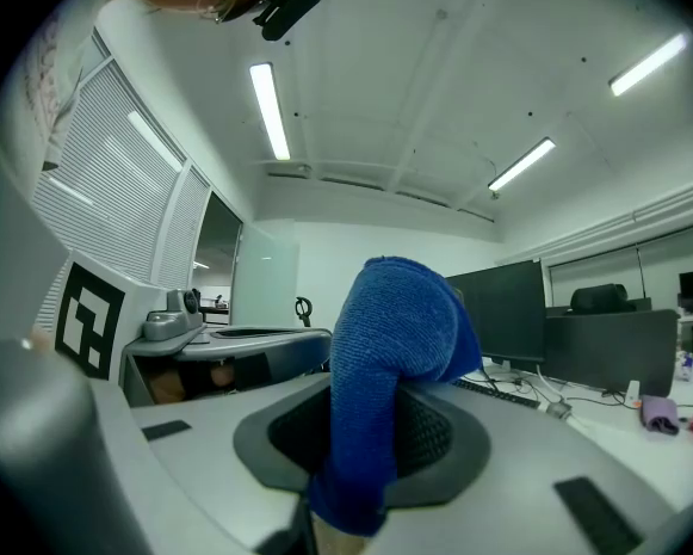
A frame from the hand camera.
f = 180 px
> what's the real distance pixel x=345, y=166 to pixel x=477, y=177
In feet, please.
7.9 feet
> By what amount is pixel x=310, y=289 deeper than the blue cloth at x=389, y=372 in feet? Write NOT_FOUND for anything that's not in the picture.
8.6 feet
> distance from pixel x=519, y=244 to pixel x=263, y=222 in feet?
15.4 feet
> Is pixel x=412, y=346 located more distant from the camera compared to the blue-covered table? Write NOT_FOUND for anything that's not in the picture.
NOT_FOUND
